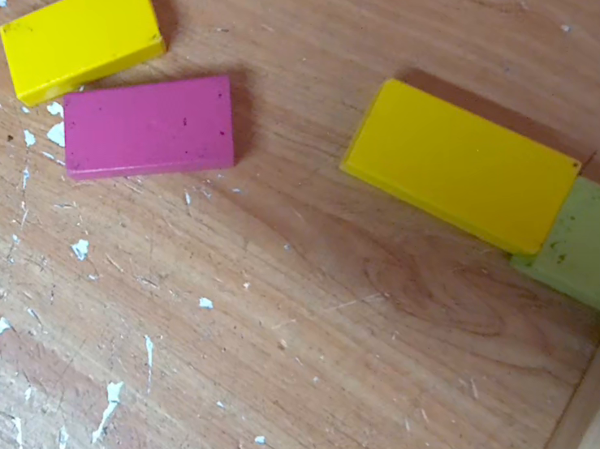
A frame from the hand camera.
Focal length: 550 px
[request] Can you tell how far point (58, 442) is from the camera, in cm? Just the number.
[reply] 19.3
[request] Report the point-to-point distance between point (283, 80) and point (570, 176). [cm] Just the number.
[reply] 9.2
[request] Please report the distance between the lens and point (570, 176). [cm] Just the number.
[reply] 20.2
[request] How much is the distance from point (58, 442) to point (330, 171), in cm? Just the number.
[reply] 13.9
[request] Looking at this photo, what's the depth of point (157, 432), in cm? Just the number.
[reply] 19.8
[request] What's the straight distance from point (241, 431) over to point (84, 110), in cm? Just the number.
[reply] 12.2
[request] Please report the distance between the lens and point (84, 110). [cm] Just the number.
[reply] 18.6
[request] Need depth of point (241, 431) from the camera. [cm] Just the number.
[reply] 20.1
